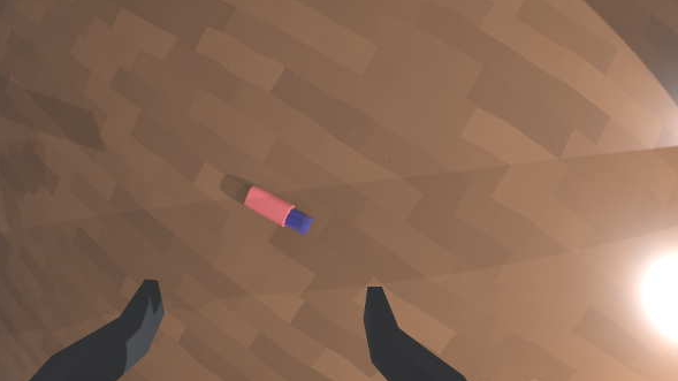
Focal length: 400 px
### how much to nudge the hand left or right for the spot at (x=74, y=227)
0.201 m to the left

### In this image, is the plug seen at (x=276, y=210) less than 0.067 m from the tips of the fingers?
no

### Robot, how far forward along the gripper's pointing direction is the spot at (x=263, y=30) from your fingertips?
0.153 m

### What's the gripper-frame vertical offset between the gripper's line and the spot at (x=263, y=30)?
0.112 m up

